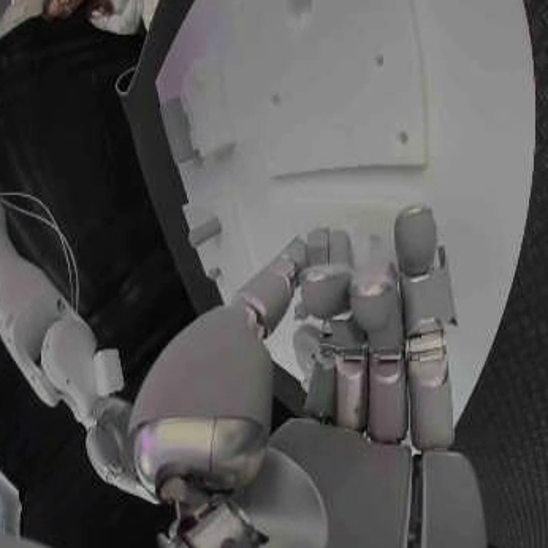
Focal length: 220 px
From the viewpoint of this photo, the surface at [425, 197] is 89 mm away.
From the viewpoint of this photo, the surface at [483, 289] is 78 mm away.
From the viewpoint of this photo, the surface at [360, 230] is 121 mm away.
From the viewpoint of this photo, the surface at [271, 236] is 195 mm away.
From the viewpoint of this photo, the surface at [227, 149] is 193 mm away.
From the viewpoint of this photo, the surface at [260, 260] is 226 mm away.
